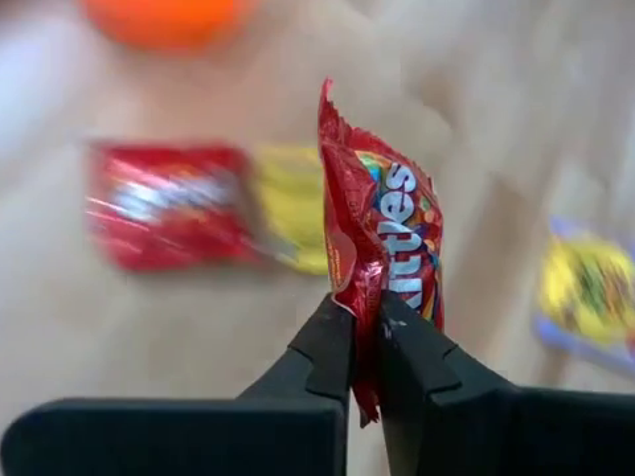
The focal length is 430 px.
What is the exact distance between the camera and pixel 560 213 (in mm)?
289

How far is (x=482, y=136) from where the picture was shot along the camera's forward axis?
0.979ft

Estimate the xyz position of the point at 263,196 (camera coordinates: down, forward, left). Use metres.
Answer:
(-0.023, 0.233, 0.029)

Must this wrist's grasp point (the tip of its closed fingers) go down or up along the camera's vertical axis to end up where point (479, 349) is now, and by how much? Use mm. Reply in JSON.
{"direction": "down", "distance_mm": 43}

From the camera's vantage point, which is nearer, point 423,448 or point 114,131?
point 423,448

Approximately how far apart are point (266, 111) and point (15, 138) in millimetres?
137

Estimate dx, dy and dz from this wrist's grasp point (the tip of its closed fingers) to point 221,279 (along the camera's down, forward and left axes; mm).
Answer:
(2, 113, 61)

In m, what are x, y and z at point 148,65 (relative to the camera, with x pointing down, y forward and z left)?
(-0.105, 0.260, 0.102)

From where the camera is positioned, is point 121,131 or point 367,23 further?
point 367,23

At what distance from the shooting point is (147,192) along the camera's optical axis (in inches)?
8.74

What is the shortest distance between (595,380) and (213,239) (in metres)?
0.235

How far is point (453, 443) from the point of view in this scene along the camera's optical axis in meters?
0.051

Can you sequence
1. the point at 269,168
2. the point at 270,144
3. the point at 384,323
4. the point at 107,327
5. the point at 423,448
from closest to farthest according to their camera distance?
the point at 423,448, the point at 384,323, the point at 107,327, the point at 269,168, the point at 270,144

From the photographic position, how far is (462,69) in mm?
318

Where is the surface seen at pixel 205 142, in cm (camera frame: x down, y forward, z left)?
(-5.6, 24.9, 6.5)

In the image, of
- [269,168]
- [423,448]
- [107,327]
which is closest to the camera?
[423,448]

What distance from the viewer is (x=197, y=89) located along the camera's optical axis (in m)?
0.262

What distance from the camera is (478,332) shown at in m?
0.243

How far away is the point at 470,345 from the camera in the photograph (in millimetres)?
240

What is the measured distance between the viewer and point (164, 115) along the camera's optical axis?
0.250 m

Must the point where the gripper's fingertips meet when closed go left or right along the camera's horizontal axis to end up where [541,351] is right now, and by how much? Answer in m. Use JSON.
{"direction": "right", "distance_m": 0.120}

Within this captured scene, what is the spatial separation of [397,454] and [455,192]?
227mm

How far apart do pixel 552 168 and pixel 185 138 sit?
0.249 metres

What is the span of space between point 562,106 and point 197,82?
27.1cm

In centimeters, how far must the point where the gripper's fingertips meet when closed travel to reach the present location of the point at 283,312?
11.9

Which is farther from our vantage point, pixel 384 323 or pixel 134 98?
pixel 134 98

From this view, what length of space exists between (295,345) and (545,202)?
270 millimetres
